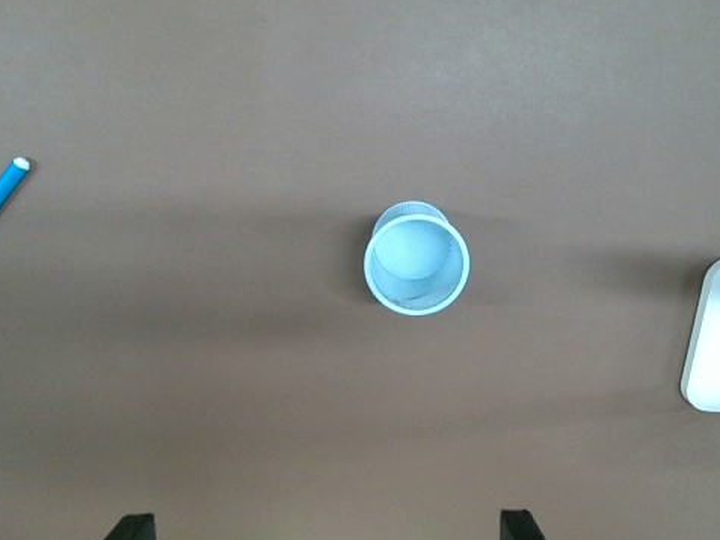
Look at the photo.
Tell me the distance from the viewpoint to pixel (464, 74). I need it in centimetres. 55.7cm
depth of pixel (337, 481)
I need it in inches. 26.2in
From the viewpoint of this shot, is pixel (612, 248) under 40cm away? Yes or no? no
